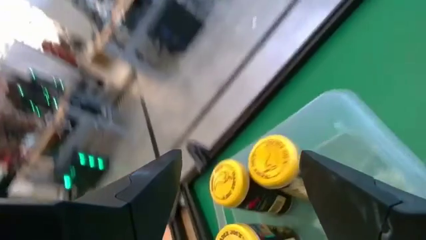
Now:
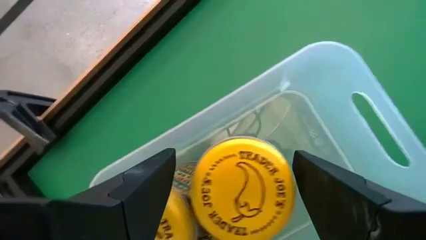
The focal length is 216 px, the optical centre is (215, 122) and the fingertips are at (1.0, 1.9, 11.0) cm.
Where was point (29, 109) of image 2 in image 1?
[200, 150]
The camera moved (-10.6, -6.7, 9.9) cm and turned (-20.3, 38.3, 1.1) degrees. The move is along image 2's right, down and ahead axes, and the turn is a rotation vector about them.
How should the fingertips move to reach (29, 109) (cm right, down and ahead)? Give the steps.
In image 1: (200, 150)
Lens distortion: small
Corrected for the turn = (200, 150) rotated by (20.3, -38.3, -1.1) degrees = (14, 67)
Parallax in y = 67 − 109 = -42 px
Pixels from centre = 67 − 122 = -55 px
Depth = (focal length × move down − pixels from centre × move ahead) / parallax = (216 × (-6.7) − (-55) × 9.9) / (-42) = (-1447.2 − (-544.5)) / (-42) = -902.7 / (-42) = 21.5 cm
Right of the camera ≈ -18.7 cm
Down from the camera ≈ -1.3 cm
Offset = (right, down, depth) − fingertips = (-18.7, -1.3, 21.5) − (1.0, 1.9, 11.0) = (-19.7, -3.2, 10.5) cm
Between the fingers? no
